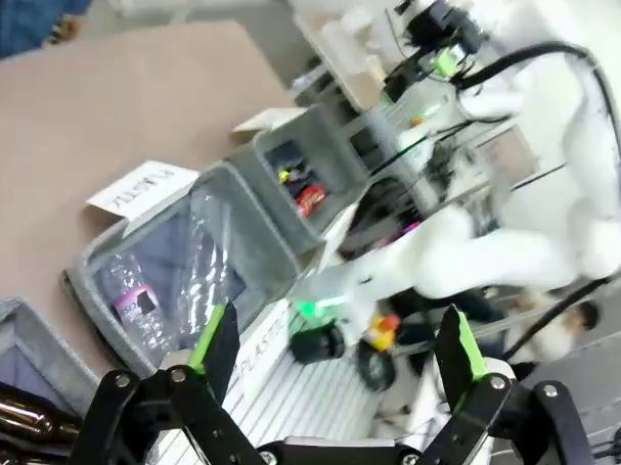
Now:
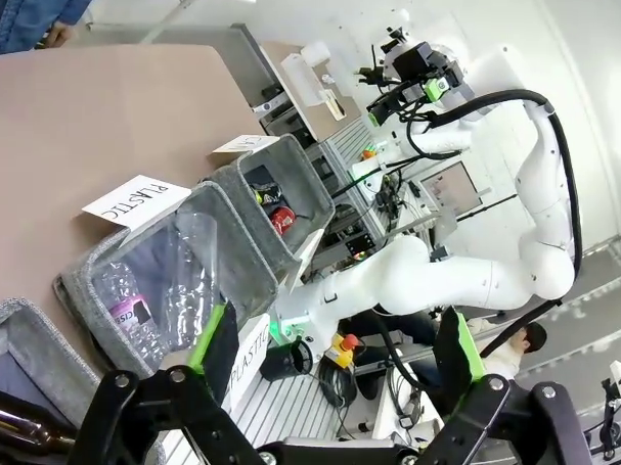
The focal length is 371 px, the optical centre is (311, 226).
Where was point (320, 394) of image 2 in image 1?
[356, 379]
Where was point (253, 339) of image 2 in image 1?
[265, 329]
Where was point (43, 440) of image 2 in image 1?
[46, 430]
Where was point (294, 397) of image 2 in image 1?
[327, 381]
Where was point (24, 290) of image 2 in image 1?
[26, 286]
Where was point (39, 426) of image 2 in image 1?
[42, 417]
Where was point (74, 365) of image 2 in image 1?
[70, 359]
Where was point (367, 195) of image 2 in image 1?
[414, 166]
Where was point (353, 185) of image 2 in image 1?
[398, 156]
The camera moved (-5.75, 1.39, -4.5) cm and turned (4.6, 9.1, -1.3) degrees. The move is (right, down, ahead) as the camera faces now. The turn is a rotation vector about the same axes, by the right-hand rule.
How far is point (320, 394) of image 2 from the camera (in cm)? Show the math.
Match in image 1: (356, 379)
Lens distortion: too large to triangulate
Depth ≈ 93.6 cm
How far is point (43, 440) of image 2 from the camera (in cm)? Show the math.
Match in image 1: (46, 430)
Lens distortion: too large to triangulate
Depth ≈ 24.7 cm
